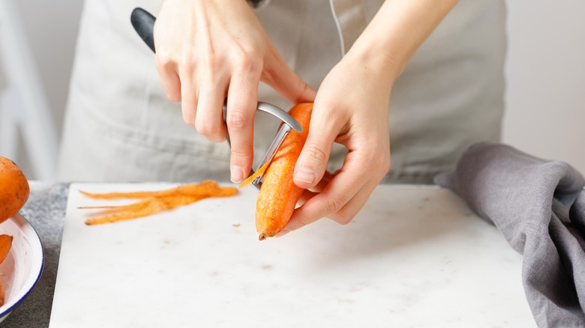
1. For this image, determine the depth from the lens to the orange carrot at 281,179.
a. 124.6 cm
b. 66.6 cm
b. 66.6 cm
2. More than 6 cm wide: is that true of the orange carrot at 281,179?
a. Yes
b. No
b. No
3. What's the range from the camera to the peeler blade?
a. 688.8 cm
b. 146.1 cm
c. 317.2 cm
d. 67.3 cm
d. 67.3 cm
